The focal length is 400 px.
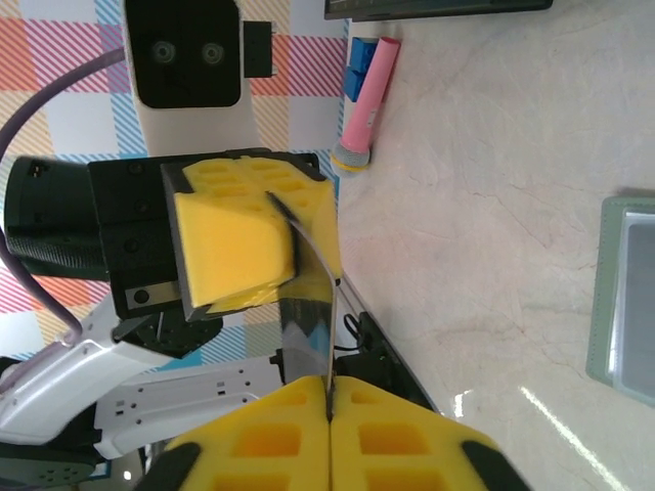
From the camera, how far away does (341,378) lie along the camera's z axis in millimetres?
87

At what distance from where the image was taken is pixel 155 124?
16.0cm

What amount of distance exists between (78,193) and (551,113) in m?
0.282

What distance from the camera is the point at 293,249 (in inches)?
4.14

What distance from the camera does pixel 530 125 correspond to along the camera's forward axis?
0.268m

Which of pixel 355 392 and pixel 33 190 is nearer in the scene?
pixel 355 392

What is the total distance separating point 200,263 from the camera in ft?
0.371

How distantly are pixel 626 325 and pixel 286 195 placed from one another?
198 millimetres

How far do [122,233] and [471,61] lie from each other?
0.294 metres

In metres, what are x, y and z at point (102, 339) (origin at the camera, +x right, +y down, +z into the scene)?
(-0.161, 0.067, 0.292)

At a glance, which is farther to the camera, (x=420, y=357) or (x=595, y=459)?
(x=420, y=357)

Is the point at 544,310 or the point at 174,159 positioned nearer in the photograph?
the point at 174,159

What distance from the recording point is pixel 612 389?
0.228 metres

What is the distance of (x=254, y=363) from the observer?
463 millimetres

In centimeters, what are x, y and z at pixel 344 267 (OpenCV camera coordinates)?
(3.6, 3.5, 67.9)

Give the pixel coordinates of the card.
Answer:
[307,333]

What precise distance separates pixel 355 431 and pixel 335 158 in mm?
473

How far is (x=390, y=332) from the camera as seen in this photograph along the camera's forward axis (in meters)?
0.521
